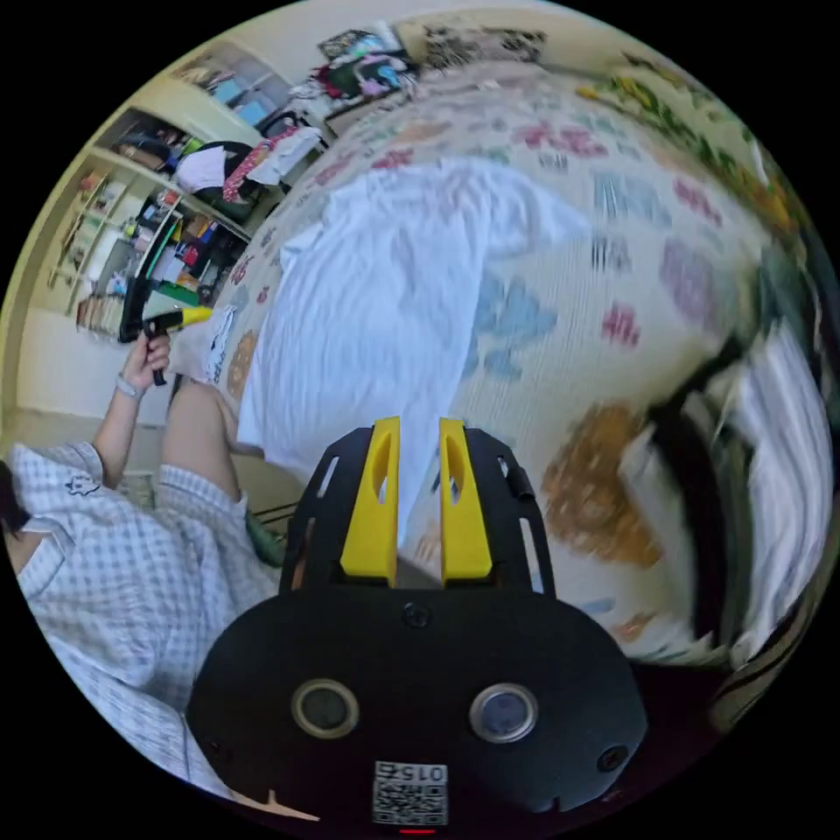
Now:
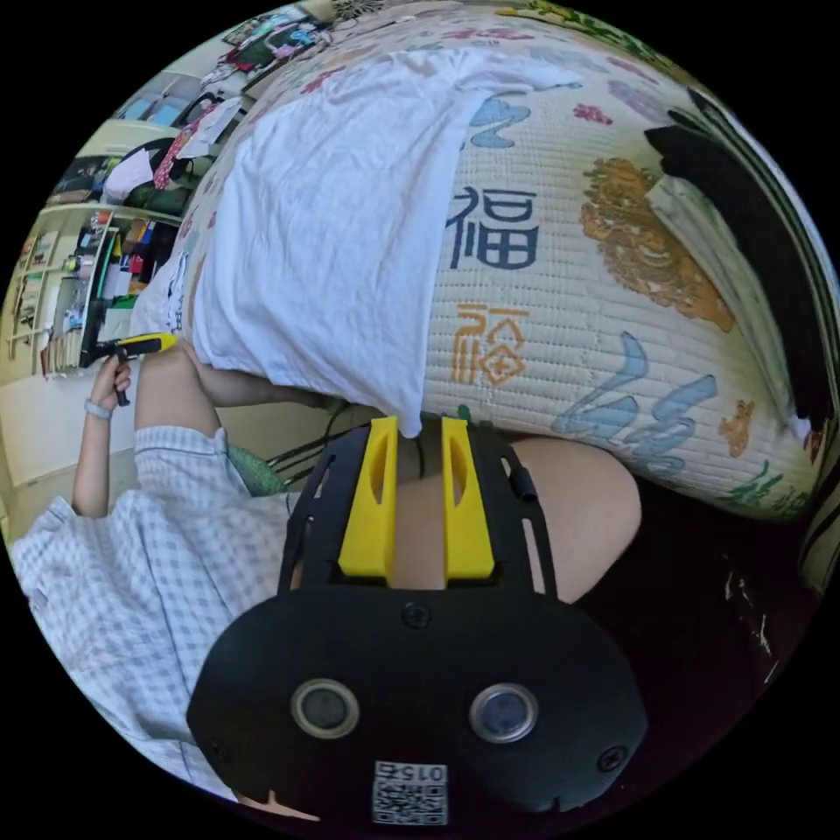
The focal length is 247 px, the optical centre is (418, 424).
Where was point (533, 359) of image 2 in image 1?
hidden
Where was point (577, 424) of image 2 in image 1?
hidden
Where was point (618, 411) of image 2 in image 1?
hidden
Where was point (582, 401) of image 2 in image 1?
hidden
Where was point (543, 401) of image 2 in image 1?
hidden
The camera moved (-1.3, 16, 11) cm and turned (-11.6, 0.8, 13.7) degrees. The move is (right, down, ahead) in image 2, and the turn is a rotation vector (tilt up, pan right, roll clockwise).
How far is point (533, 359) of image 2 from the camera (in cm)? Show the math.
Match in image 1: hidden, so can't triangulate
Depth ≈ 17.9 cm
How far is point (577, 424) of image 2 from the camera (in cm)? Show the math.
Match in image 1: hidden, so can't triangulate
Depth ≈ 18.2 cm
